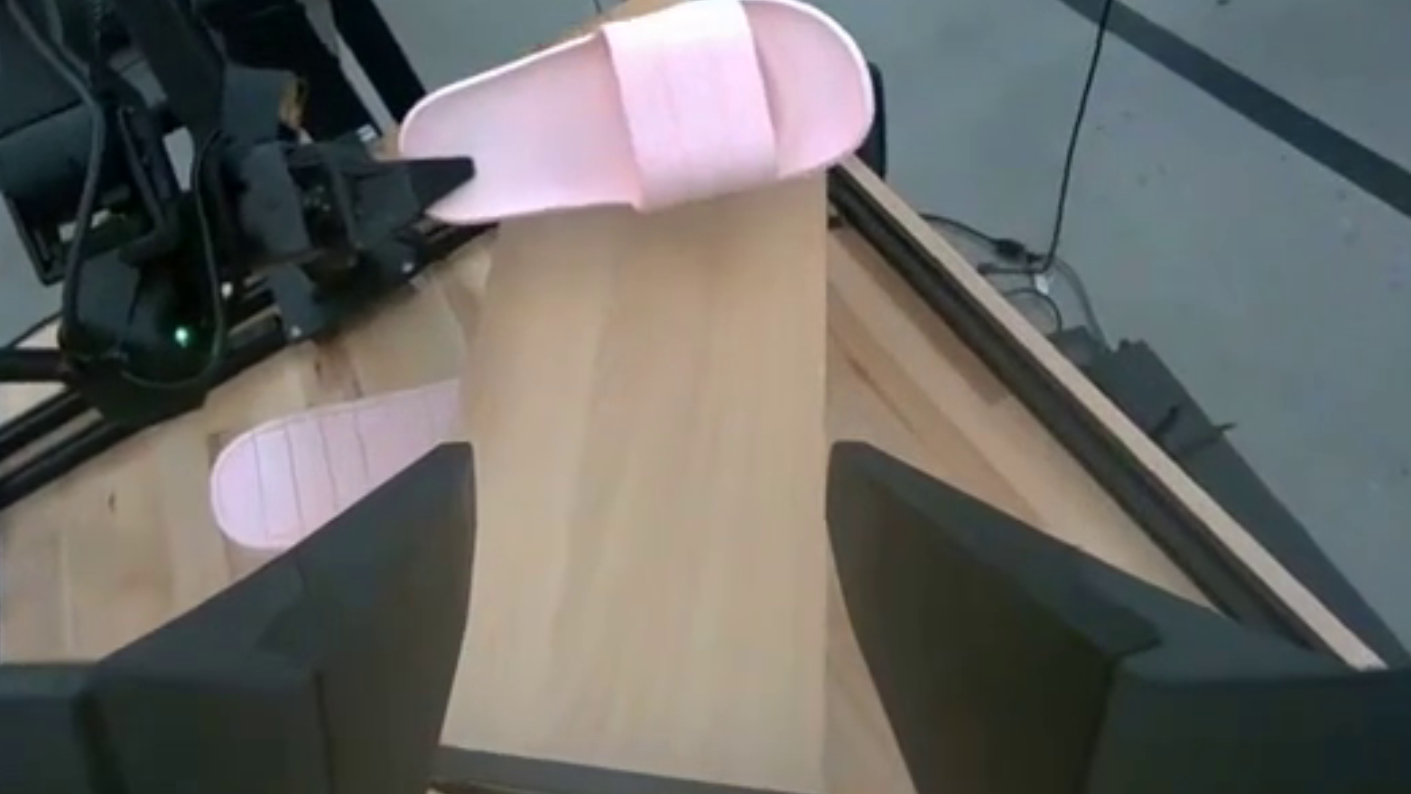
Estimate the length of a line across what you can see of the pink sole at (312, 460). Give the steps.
Actual size ~ 17.4 cm
Endpoints: (218, 520), (438, 382)
Size in the image = sqrt((438 - 218)**2 + (520 - 382)**2) = 260 px
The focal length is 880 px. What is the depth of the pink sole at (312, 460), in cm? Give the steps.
Distance from the camera = focal length * actual size / size in the image = 880 * 17.4 / 260 = 58.9 cm
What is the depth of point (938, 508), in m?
0.085
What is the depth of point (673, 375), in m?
0.462
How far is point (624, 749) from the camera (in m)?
0.367
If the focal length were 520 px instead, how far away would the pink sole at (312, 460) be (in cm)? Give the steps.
Distance from the camera = focal length * actual size / size in the image = 520 * 17.4 / 260 = 34.8 cm
